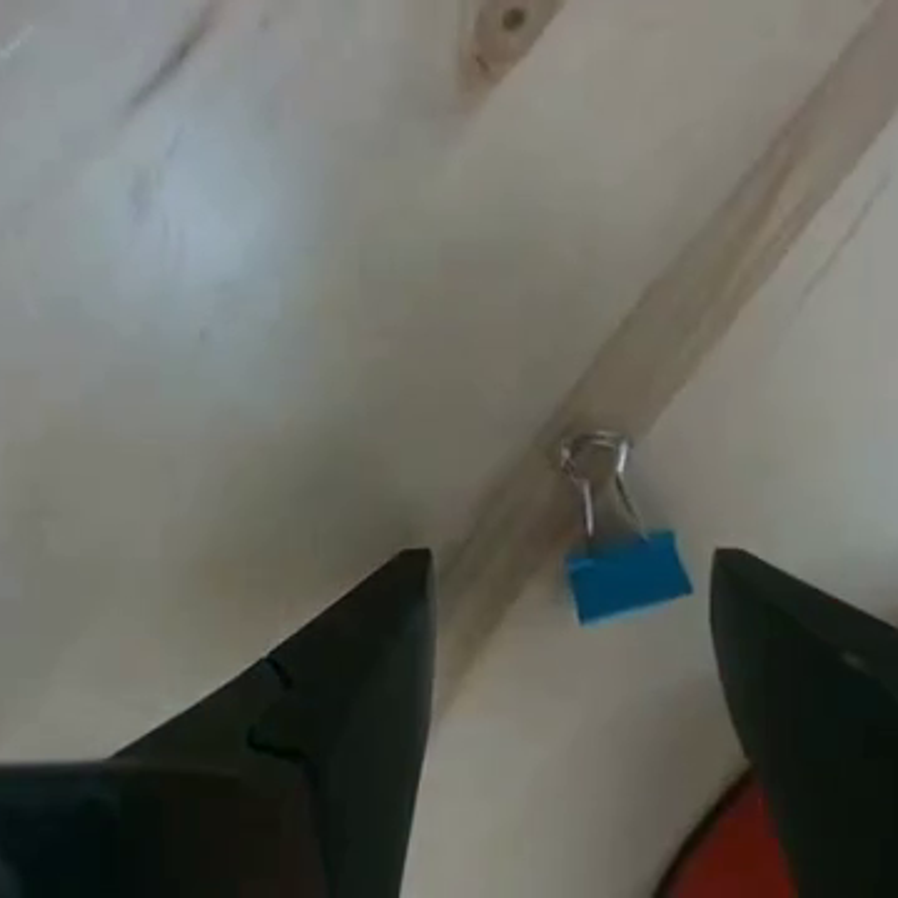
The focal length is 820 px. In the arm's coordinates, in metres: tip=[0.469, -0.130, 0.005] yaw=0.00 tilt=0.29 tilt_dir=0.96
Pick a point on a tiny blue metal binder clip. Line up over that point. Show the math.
Tiny blue metal binder clip: at (624, 572)
Where the gripper would land: (587, 575)
Gap right in the image ~ 0.005 m
Gap up in the image ~ 0.000 m
Image right, in the arm's axes = (cos(yaw), sin(yaw)) = (cos(0.00), sin(0.00)) = (1.000, 0.000)
Image up, in the arm's axes = (-sin(yaw), cos(yaw)) = (0.000, 1.000)
Move = gap right * image right + gap up * image up = 0.005 * (1.000, 0.000) + 0.000 * (0.000, 1.000) = (0.005, 0.000) m
New position = tip + move = (0.469, -0.130) + (0.005, 0.000) = (0.474, -0.130) m
Length of the move = sqrt(0.005**2 + 0.000**2) = 0.005 m
Already lined up (within 0.02 m)? 0.005 < 0.02, so yes
